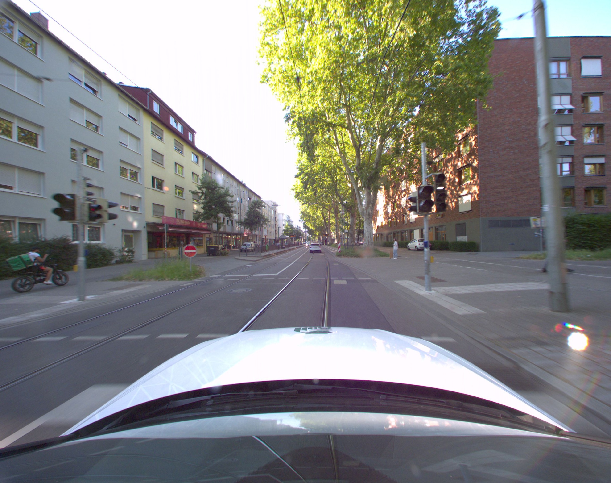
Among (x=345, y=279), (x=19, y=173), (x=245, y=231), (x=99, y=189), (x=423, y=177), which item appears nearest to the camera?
(x=423, y=177)

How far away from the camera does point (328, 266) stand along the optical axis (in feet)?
47.3

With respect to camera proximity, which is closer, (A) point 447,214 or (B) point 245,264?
(B) point 245,264

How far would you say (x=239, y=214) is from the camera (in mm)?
50833

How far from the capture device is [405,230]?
41173 mm

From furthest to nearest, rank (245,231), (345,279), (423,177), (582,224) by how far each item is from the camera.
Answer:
(245,231) > (582,224) > (345,279) > (423,177)

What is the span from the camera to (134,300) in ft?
21.6

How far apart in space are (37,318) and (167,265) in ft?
22.2

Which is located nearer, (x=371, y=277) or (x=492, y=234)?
(x=371, y=277)

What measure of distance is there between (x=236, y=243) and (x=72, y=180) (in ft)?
109

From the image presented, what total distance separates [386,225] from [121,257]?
4661cm

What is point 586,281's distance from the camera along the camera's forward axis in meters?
6.98

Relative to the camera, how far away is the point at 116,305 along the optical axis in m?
6.09

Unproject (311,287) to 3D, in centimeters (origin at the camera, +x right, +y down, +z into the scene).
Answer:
(4, 155, 753)

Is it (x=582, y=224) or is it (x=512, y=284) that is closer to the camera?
(x=512, y=284)

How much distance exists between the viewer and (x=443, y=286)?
740 cm

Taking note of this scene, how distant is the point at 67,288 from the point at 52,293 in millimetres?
1073

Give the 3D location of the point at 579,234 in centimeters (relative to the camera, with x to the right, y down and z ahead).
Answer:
(1697, -38, 1440)

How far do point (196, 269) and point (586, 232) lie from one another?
23.3 m

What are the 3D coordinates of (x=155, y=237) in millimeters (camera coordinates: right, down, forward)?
(-17226, -288, 25503)

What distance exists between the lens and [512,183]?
22352mm

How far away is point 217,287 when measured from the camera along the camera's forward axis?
8.07 meters

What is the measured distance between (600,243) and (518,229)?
8.81 metres
